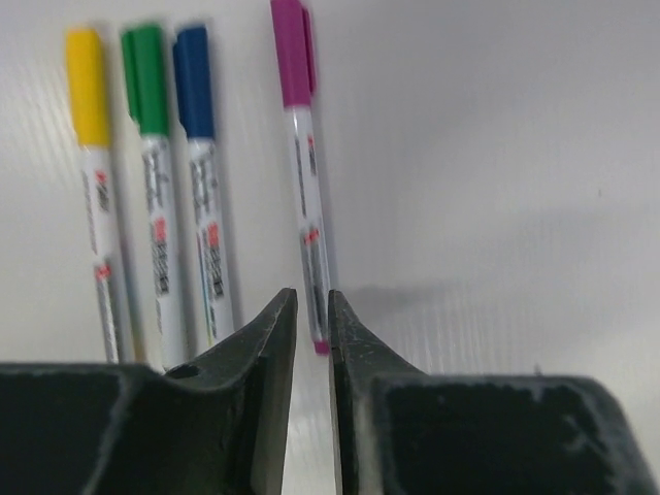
Ignore everything else; how wide is the blue cap at pixel (191, 45), in inches? Tell me briefly. -> Probably around 0.5 inches.
Give an estimate of the overall length of the blue cap at pixel (191, 45). Give it in inches. Answer in a sentence. -> It's 1.5 inches long.
How much distance separates the camera from the blue cap at pixel (191, 45), in inches? Tell me briefly. -> Roughly 5.8 inches from the viewpoint.
